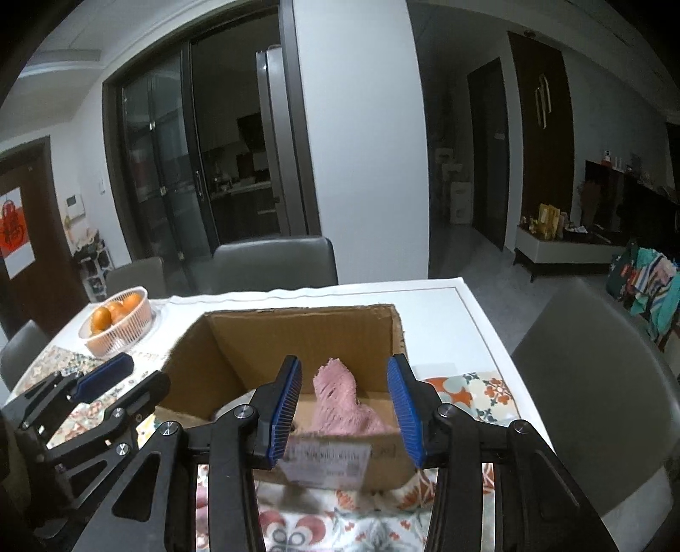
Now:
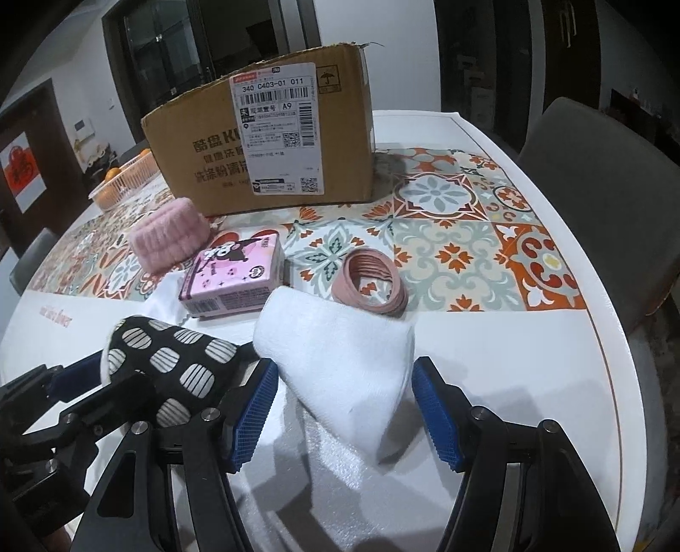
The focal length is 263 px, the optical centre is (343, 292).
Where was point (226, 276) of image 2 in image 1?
out of view
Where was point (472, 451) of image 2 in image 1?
on the gripper
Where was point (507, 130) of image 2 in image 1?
[486, 218]
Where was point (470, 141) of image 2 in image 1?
[482, 347]
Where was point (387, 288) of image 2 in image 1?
out of view
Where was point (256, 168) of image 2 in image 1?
[296, 477]
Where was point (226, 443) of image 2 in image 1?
on the gripper
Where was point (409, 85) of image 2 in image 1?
[398, 206]
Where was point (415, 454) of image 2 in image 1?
out of view
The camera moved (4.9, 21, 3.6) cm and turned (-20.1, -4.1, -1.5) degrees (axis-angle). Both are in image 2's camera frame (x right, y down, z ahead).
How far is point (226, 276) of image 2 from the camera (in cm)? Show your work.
Same point in image 1: out of view, so can't triangulate
Estimated depth ≈ 15.7 cm
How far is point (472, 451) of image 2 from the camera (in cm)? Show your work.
Same point in image 1: it moves with the camera, so can't triangulate
Estimated depth ≈ 6.0 cm
